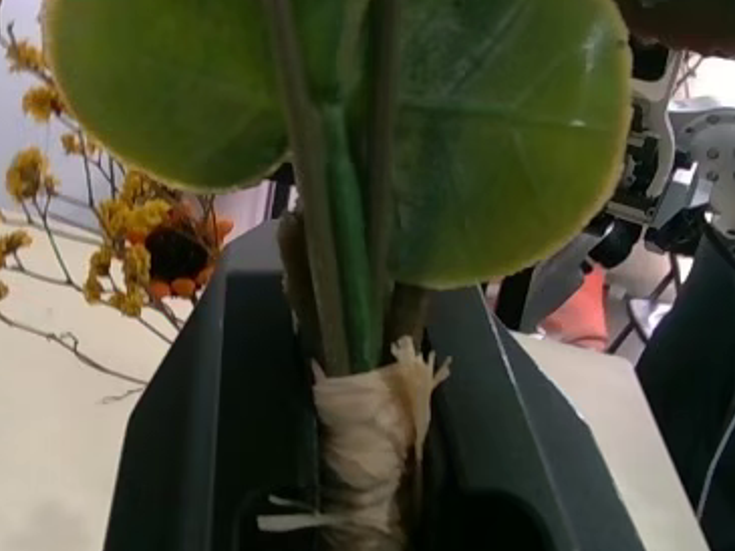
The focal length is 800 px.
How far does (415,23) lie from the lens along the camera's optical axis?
0.07 m

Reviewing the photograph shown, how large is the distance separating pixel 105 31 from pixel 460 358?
4.2 cm

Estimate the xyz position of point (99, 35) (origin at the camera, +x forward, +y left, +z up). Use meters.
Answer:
(0.065, 0.023, 0.021)

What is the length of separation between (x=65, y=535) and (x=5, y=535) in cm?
2.8

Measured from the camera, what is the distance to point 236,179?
2.71 inches

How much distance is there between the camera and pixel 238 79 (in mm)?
67

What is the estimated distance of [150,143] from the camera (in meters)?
0.07

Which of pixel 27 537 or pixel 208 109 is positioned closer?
pixel 208 109

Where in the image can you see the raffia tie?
(363, 461)

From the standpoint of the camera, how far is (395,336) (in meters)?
0.07

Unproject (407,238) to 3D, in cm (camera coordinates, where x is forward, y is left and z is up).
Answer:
(7.0, -0.3, 0.3)

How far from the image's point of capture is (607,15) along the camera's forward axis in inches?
2.71

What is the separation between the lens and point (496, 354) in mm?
71

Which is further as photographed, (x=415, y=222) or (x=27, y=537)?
(x=27, y=537)

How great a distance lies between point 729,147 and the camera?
0.39m

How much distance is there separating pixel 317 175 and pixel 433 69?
0.045 feet
